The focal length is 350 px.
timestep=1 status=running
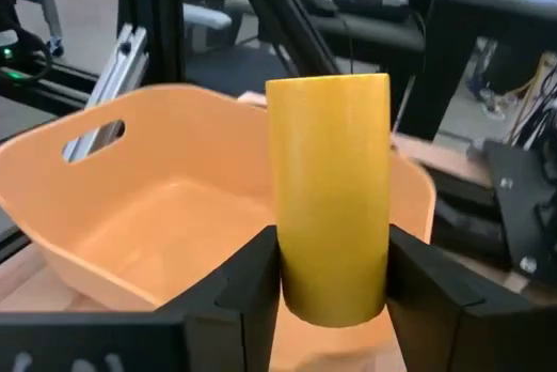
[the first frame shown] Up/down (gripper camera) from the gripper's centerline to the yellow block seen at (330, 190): up
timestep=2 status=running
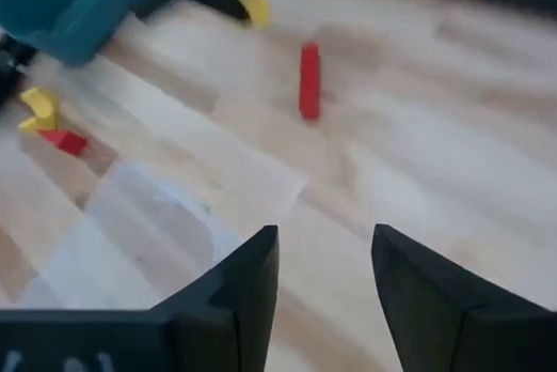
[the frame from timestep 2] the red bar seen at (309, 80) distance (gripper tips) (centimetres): 26.6
